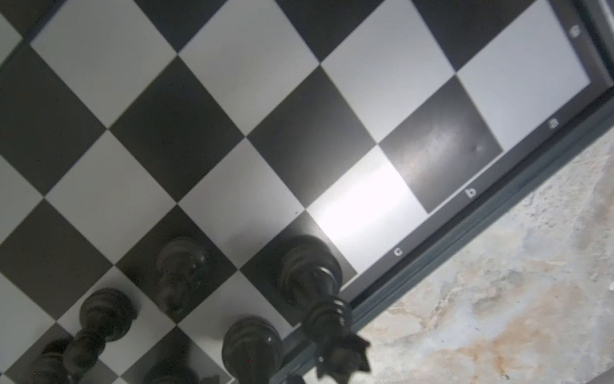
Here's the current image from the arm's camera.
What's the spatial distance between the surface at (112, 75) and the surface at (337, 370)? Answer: About 8.9 cm.
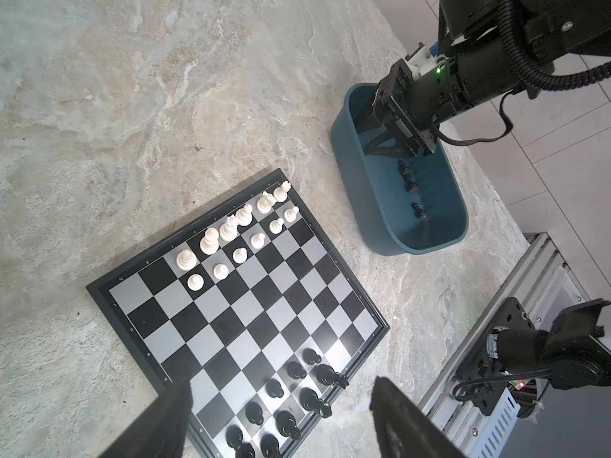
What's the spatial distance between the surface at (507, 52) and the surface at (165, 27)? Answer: About 41.3 cm.
